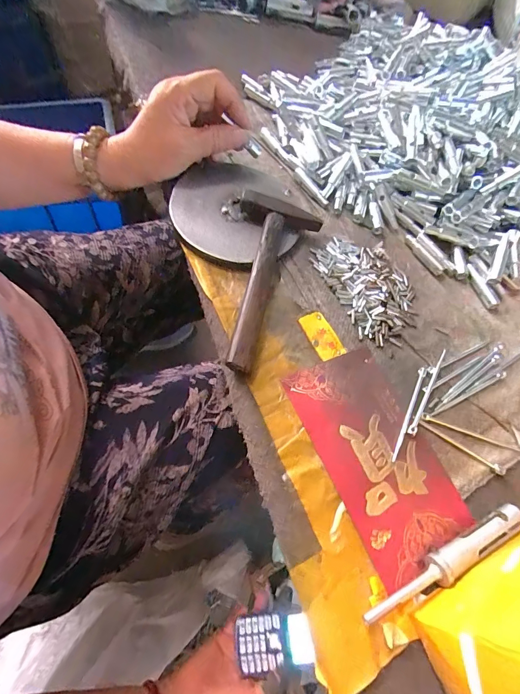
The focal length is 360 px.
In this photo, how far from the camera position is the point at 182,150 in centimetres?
33.5

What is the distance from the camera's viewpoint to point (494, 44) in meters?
0.456

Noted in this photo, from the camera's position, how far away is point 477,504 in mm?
270

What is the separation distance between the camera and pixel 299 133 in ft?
1.330

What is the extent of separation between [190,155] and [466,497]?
373 millimetres

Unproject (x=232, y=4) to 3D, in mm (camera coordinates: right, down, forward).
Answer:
(-40, -503, 528)

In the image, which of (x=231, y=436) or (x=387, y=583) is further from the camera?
(x=231, y=436)

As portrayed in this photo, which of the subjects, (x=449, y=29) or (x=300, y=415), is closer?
(x=300, y=415)

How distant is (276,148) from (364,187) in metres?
0.108

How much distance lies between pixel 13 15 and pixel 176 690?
3.742 ft

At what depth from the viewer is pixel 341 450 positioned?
0.268m

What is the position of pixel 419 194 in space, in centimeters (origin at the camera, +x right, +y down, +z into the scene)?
(16.8, -16.1, 37.9)

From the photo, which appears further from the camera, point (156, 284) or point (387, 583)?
point (156, 284)

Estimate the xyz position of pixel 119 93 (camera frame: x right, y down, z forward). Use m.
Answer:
(-0.325, -0.586, 0.832)

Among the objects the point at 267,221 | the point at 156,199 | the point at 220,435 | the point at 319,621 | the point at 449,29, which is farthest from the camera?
the point at 156,199

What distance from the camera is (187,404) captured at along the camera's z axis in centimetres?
40.5

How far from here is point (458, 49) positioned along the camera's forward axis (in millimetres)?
430

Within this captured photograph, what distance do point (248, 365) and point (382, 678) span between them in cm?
20.7

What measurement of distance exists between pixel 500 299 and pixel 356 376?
0.611 ft

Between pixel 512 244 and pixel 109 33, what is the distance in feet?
1.794

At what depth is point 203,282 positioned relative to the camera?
0.317m

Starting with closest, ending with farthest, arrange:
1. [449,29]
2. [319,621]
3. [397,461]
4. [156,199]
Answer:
1. [319,621]
2. [397,461]
3. [449,29]
4. [156,199]

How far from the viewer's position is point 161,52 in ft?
1.515
